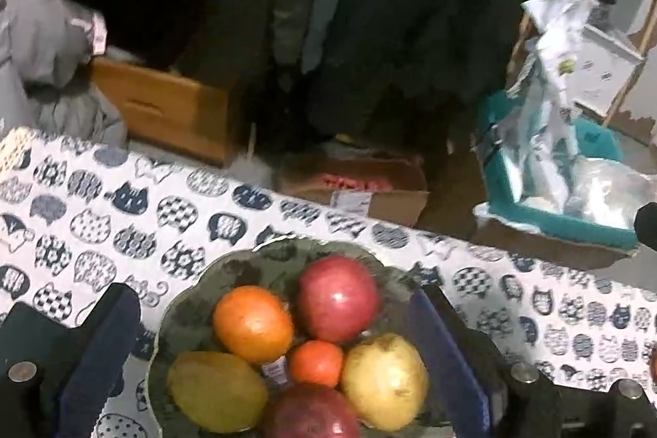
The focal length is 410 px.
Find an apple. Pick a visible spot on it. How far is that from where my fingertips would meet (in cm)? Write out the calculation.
Where the fingertips would meet: pixel (271, 284), depth ≈ 13.1 cm
Apple: pixel (339, 292), depth ≈ 29.8 cm
Forward = object depth - fingertip depth = 29.8 - 13.1 = 16.7 cm
Right of the fingertips ≈ 5.1 cm
Down from the fingertips ≈ 5.2 cm
Distance = sqrt(forward^2 + right^2 + down^2) = sqrt(16.7^2 + 5.1^2 + 5.2^2) = 18.2 cm
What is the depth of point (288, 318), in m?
0.31
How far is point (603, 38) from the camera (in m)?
0.56
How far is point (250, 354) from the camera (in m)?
0.29
